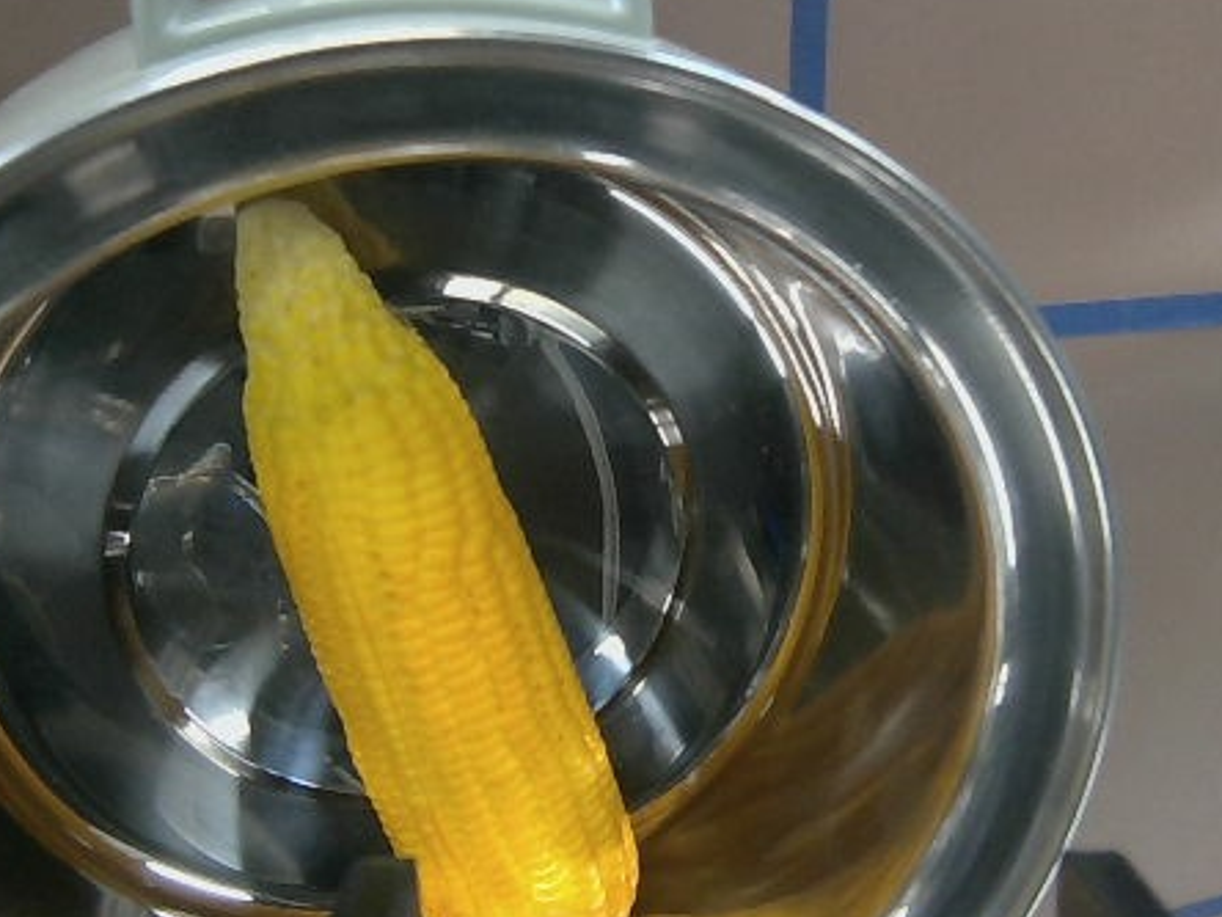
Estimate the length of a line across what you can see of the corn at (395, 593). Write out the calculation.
Actual size: about 4.6 cm
Endpoints: (306, 628), (525, 544)
Size in the image = sqrt((525 - 306)^2 + (628 - 544)^2) = 235 px
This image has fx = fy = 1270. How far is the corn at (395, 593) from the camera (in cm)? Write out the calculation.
Depth = focal length * actual size / size in the image = 1270 * 4.6 / 235 = 24.9 cm
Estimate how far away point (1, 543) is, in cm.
26.3
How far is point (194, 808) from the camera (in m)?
0.29
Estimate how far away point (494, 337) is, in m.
0.28
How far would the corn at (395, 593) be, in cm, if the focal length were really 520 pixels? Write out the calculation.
Depth = focal length * actual size / size in the image = 520 * 4.6 / 235 = 10.2 cm
